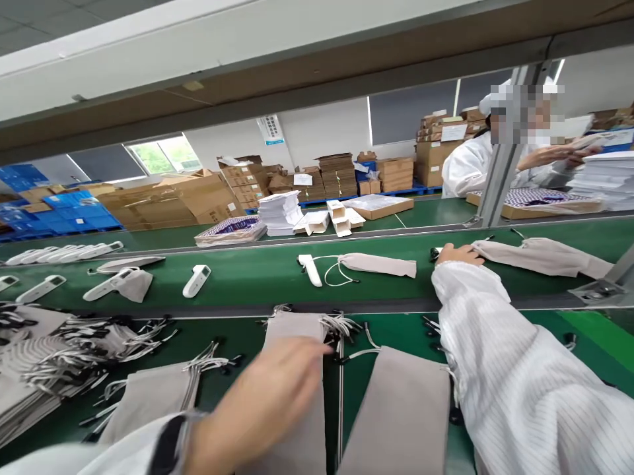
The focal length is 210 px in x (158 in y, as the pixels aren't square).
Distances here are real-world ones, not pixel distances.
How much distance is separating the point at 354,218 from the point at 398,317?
17.73 inches

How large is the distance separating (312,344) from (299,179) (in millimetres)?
3240

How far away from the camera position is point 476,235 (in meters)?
0.621

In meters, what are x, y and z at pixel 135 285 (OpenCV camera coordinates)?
(-0.478, 0.170, 0.562)

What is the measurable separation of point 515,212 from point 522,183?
46.0 cm

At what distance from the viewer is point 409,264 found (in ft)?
1.520

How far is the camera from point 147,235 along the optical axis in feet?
4.219

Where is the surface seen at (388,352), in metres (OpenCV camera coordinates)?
(0.099, 0.209, 0.275)

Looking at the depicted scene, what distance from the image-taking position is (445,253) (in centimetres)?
41.7

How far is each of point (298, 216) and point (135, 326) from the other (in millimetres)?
595

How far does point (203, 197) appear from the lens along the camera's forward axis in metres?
1.248

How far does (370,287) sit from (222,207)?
4.271 feet

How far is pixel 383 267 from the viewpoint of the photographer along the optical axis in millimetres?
462

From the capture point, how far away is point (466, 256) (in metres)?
0.386

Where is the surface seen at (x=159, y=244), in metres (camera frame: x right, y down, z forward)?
(-0.930, 0.058, 1.259)

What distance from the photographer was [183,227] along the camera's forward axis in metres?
1.242

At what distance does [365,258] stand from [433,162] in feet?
10.413

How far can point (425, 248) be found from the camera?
559 mm
